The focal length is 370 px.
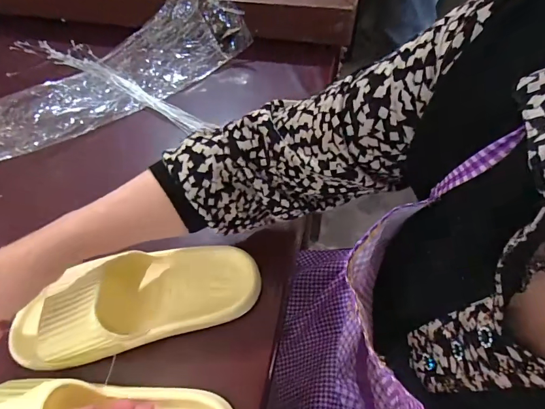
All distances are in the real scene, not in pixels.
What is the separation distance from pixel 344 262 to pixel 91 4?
62.2cm

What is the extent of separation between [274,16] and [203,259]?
0.398 m

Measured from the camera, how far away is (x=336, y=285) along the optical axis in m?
0.605

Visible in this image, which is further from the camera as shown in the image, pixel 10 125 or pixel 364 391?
pixel 10 125

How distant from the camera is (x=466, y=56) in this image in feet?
0.708

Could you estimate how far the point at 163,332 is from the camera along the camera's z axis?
38.2 centimetres

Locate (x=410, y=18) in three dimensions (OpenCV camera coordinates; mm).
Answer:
(421, -571, 1153)

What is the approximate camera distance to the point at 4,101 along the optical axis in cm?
56.7

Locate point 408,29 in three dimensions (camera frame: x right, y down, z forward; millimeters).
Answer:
(424, -548, 1177)

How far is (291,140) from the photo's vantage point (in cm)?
31.0

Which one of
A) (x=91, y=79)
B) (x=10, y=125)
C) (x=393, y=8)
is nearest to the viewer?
(x=10, y=125)

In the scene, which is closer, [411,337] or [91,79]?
[411,337]

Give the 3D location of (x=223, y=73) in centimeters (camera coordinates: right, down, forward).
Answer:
(-8.2, -21.9, 61.8)

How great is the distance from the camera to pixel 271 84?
621mm

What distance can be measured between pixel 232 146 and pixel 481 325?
0.746ft

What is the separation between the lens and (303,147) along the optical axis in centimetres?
30.6

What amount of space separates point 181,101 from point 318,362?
1.524 feet

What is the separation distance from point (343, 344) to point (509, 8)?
1.478ft

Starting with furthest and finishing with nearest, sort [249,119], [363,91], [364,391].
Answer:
[364,391] → [249,119] → [363,91]

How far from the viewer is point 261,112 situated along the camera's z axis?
0.321 m

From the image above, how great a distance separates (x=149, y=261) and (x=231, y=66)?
1.190 ft

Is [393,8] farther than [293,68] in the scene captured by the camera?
Yes

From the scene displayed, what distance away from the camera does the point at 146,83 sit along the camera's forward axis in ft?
1.995
